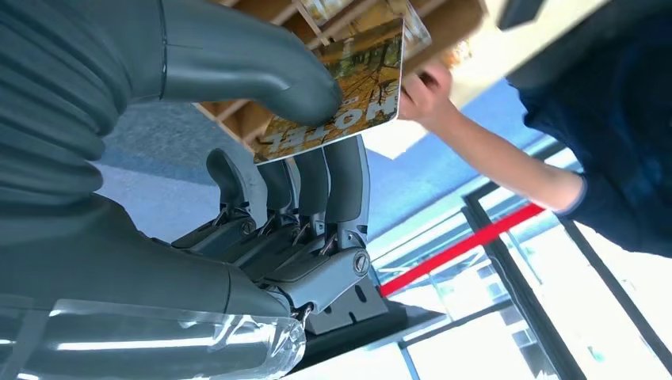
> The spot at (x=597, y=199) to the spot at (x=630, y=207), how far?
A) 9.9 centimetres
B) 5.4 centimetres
B
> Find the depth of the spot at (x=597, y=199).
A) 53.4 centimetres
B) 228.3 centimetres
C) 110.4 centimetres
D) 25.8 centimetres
A
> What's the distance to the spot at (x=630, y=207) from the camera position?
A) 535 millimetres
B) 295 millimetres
A
